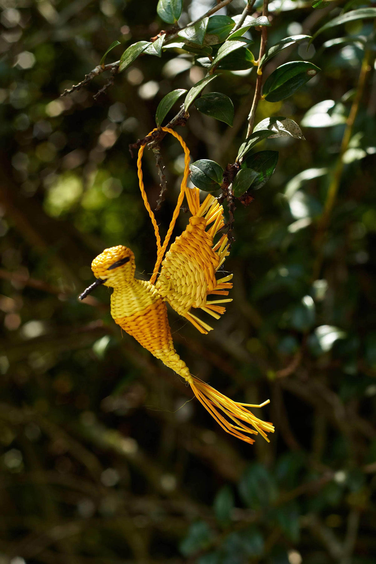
The depth at the woven hummingbird ornament at (181, 294) is 35.7 cm.
Taking depth into account, the spot at (136, 313) and the woven hummingbird ornament at (181, 294) are 2.4 cm apart.
A straight line from the green leaf at (288, 79) to the spot at (174, 0) would be 7.0 cm long.
Between the fanned bird wing at (197, 263) and the bird tail at (231, 412), the distance is 7.3 cm.
The distance between the lens and the bird tail at (231, 412) is 36.0 cm.
The distance separating the spot at (158, 308) and the braided yellow cord at (178, 204) is roughly 5.0 cm.
The distance between the camera and the fanned bird wing at (197, 263) comes out to 35.2 cm.
